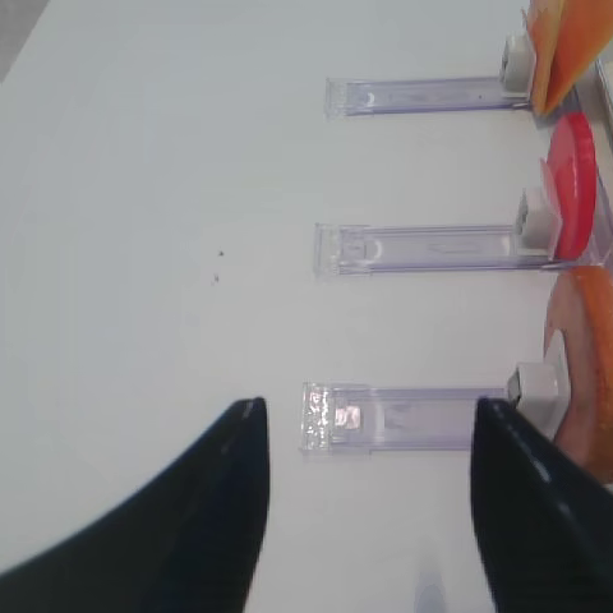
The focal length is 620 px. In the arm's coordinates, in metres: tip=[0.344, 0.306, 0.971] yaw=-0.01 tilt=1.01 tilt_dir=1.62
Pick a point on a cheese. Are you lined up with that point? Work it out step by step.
Cheese: pixel (572, 38)
Spot straight below the gripper: (408, 601)
Offset right in the picture ~ 0.128 m
Offset up in the picture ~ 0.319 m
Picture right, in the arm's axes = (cos(yaw), sin(yaw)) = (cos(-0.01), sin(-0.01)) = (1.000, -0.010)
Picture up, in the arm's axes = (-sin(yaw), cos(yaw)) = (0.010, 1.000)
Move = offset right * picture right + offset up * picture up = 0.128 * (1.000, -0.010) + 0.319 * (0.010, 1.000) = (0.131, 0.318) m
Goal = tip + move = (0.344, 0.306) + (0.131, 0.318) = (0.475, 0.624) m
Distance to move = sqrt(0.131**2 + 0.318**2) = 0.344 m
Lined up (within 0.02 m)? 0.344 >= 0.02, so no
